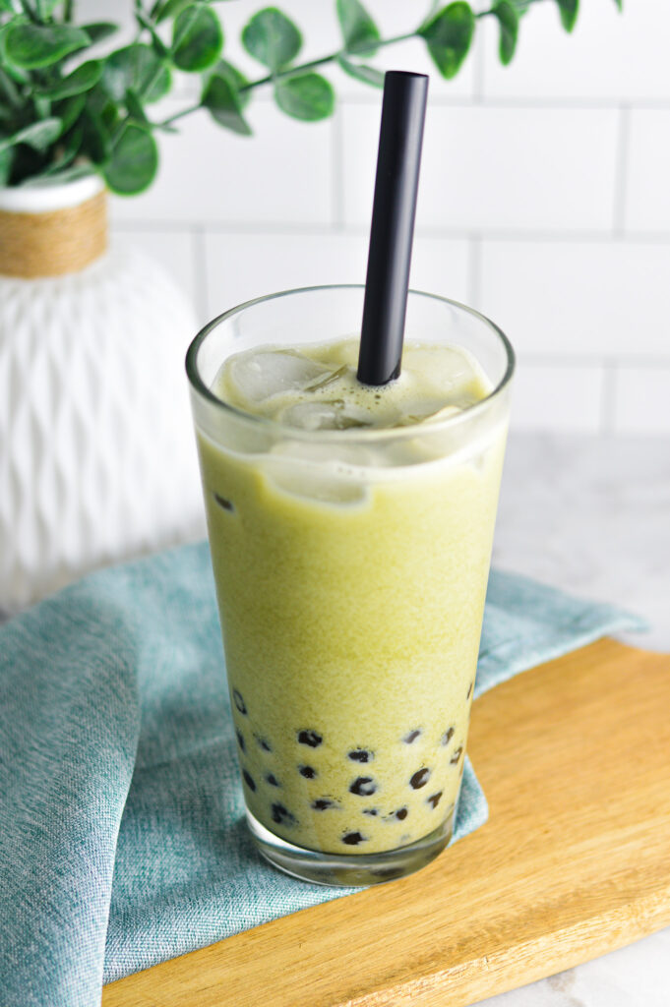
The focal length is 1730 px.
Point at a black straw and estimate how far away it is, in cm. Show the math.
Location: (391, 224)
Edge pixels: (376, 382), (406, 74)
Size in pixels = sqrt((406 - 376)^2 + (382 - 74)^2) = 309 px
Actual size ≈ 8.3 cm
Distance from the camera = focal length * actual size / size in pixels = 1730 * 8.3 / 309 = 46.5 cm
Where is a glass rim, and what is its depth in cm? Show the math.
Location: (350, 431)
Edge pixels: (187, 371), (508, 380)
Size in pixels = sqrt((508 - 187)^2 + (380 - 371)^2) = 321 px
Actual size ≈ 8.4 cm
Distance from the camera = focal length * actual size / size in pixels = 1730 * 8.4 / 321 = 45.3 cm
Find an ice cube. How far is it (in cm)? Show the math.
Location: (271, 374)
Edge pixels: (226, 378), (333, 369)
Size in pixels = sqrt((333 - 226)^2 + (378 - 369)^2) = 107 px
Actual size ≈ 3.1 cm
Distance from the camera = focal length * actual size / size in pixels = 1730 * 3.1 / 107 = 50.1 cm
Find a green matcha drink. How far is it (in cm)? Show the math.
Location: (352, 574)
Edge pixels: (348, 860), (352, 288)
Size in pixels = sqrt((352 - 348)^2 + (860 - 288)^2) = 572 px
Actual size ≈ 16.0 cm
Distance from the camera = focal length * actual size / size in pixels = 1730 * 16.0 / 572 = 48.4 cm
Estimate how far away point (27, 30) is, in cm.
54.9
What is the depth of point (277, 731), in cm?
50.7
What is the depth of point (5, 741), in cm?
56.7
